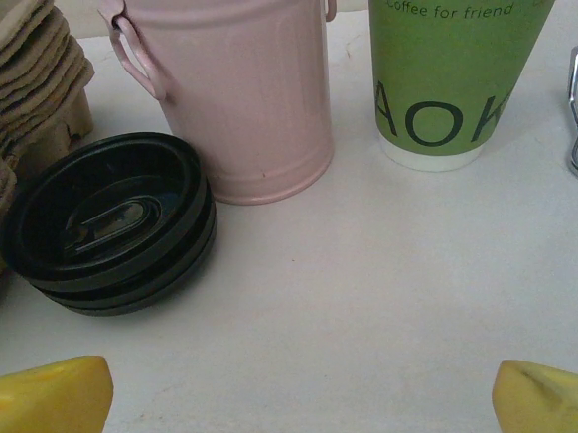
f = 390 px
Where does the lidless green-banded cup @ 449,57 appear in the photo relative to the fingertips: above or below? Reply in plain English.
The lidless green-banded cup @ 449,57 appears above the fingertips in the photo.
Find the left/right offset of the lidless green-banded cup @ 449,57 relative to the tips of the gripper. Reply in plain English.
The left/right gap between the gripper fingers and the lidless green-banded cup @ 449,57 measures 6.0 centimetres to the right.
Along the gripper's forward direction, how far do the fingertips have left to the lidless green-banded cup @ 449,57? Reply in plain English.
Along the gripper's pointing direction, the lidless green-banded cup @ 449,57 lies ahead of the fingertips by 10.9 centimetres.
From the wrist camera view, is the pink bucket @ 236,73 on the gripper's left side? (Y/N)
Y
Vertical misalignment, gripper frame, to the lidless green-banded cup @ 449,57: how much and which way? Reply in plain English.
The gripper-frame vertical offset from the gripper line to the lidless green-banded cup @ 449,57 comes out to 6.7 centimetres up.
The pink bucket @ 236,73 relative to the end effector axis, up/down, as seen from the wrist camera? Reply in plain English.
In the gripper's frame, the pink bucket @ 236,73 sits relative to its pointing line, up or down, at 6.1 centimetres up.
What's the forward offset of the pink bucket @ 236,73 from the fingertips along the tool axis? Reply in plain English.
Projected onto the approach axis, the distance from the fingertips to the pink bucket @ 236,73 comes to 10.3 centimetres.
